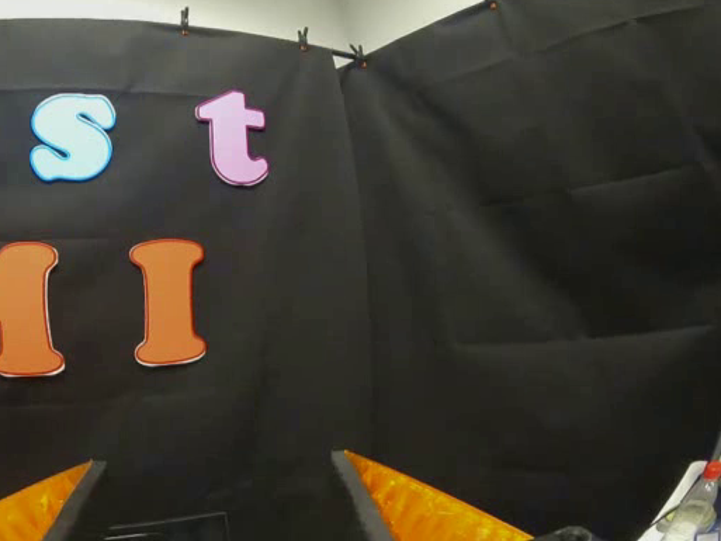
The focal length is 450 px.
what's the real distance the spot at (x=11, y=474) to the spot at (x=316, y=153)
roughly 1.244 m
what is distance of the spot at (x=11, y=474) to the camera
roughly 0.657 m
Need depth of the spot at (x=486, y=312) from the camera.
roughly 1.060 m
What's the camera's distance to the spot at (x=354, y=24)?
roughly 1.615 m
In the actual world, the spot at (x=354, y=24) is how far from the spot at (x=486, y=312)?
roughly 1.399 m
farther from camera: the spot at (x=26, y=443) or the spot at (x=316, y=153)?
the spot at (x=316, y=153)
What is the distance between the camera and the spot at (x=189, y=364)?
roughly 0.963 m
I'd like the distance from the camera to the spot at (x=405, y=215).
roughly 1.235 m
